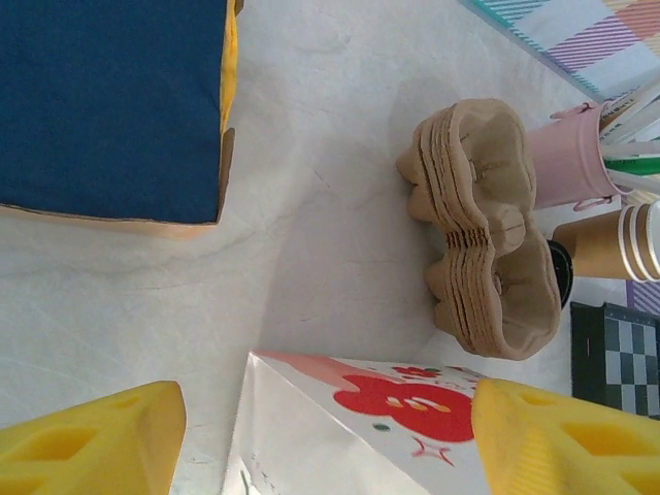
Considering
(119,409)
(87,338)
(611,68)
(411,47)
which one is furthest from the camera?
(611,68)

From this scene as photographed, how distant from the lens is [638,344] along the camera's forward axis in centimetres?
54.7

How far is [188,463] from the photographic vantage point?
0.25 m

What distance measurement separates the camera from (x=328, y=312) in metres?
0.32

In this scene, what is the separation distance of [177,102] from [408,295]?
0.25m

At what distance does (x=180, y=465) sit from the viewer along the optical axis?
249 mm

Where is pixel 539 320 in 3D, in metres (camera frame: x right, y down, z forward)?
(0.194, 0.064, 0.361)

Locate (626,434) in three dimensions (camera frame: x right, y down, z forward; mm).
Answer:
(50, 31, 67)

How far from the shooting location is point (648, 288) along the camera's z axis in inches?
26.65

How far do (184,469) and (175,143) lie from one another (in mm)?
198

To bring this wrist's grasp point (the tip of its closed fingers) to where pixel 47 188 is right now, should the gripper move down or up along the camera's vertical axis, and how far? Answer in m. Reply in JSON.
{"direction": "up", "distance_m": 0.064}

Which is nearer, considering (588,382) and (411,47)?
(411,47)

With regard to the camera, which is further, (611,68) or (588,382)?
(611,68)

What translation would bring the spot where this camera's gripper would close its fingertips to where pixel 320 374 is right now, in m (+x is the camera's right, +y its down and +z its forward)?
(-0.003, 0.037, 0.139)

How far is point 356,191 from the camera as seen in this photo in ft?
1.15

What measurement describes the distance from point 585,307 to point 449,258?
0.30m

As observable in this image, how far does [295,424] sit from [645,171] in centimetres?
37.2

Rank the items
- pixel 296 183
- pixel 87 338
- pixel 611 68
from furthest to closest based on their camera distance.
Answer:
pixel 611 68, pixel 296 183, pixel 87 338

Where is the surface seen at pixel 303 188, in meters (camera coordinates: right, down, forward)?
(-0.016, -0.048, 0.321)

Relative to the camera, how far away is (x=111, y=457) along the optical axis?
0.209 ft

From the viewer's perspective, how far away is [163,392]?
3.27 inches

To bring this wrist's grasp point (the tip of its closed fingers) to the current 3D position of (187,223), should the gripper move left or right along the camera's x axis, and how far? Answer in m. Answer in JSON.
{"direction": "left", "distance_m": 0.074}

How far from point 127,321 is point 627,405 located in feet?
1.93

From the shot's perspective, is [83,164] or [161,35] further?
[161,35]

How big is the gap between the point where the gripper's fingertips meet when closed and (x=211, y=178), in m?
0.17

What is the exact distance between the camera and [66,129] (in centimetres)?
20.2

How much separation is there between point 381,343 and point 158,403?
0.28 meters
